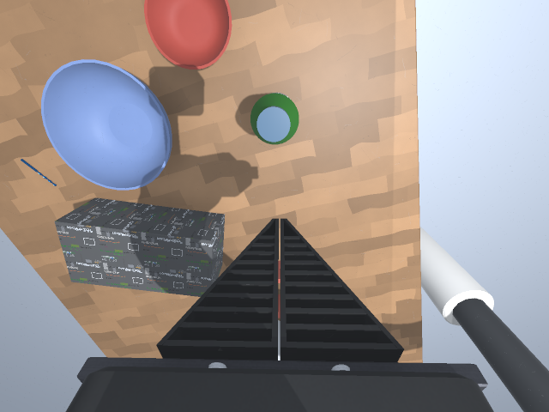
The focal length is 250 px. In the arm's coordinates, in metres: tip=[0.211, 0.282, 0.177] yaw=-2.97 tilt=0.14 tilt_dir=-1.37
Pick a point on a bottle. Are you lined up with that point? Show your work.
Bottle: at (274, 118)
Spot straight below the gripper: (280, 144)
Gap right in the image ≈ -0.006 m
Gap up in the image ≈ 0.049 m
Image right, in the arm's axes = (cos(yaw), sin(yaw)) = (cos(-2.97), sin(-2.97)) = (-0.985, -0.171)
Image up, in the arm's axes = (-sin(yaw), cos(yaw)) = (0.171, -0.985)
Move = gap right · image right + gap up · image up = -0.006 · (-0.985, -0.171) + 0.049 · (0.171, -0.985) = (0.014, -0.047) m
New position = tip + move = (0.211, 0.282) + (0.014, -0.047) = (0.225, 0.235) m
Length of the move = √(0.014² + (-0.047)²) = 0.049 m
Lined up (within 0.02 m)? 0.049 ≥ 0.02, so no
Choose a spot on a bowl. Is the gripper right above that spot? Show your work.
Bowl: at (190, 30)
Spot straight below the gripper: (280, 144)
Gap right in the image ≈ -0.111 m
Gap up in the image ≈ 0.138 m
Image right, in the arm's axes = (cos(yaw), sin(yaw)) = (cos(-2.97), sin(-2.97)) = (-0.985, -0.171)
Image up, in the arm's axes = (-sin(yaw), cos(yaw)) = (0.171, -0.985)
Move = gap right · image right + gap up · image up = -0.111 · (-0.985, -0.171) + 0.138 · (0.171, -0.985) = (0.133, -0.117) m
New position = tip + move = (0.211, 0.282) + (0.133, -0.117) = (0.344, 0.165) m
Length of the move = √(0.133² + (-0.117)²) = 0.177 m
Lined up (within 0.02 m)? 0.177 ≥ 0.02, so no
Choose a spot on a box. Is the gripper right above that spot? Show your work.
Box: at (142, 246)
Spot straight below the gripper: (280, 144)
Gap right in the image ≈ -0.191 m
Gap up in the image ≈ -0.123 m
Image right, in the arm's axes = (cos(yaw), sin(yaw)) = (cos(-2.97), sin(-2.97)) = (-0.985, -0.171)
Image up, in the arm's axes = (-sin(yaw), cos(yaw)) = (0.171, -0.985)
Move = gap right · image right + gap up · image up = -0.191 · (-0.985, -0.171) + (-0.123) · (0.171, -0.985) = (0.167, 0.154) m
New position = tip + move = (0.211, 0.282) + (0.167, 0.154) = (0.378, 0.436) m
Length of the move = √(0.167² + 0.154²) = 0.227 m
Lined up (within 0.02 m)? 0.227 ≥ 0.02, so no
